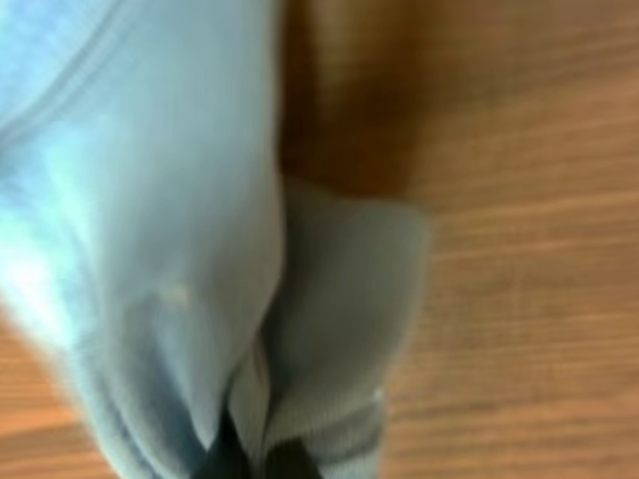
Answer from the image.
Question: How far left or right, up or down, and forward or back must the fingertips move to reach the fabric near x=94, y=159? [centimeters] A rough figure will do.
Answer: Left 4 centimeters, up 4 centimeters and forward 5 centimeters.

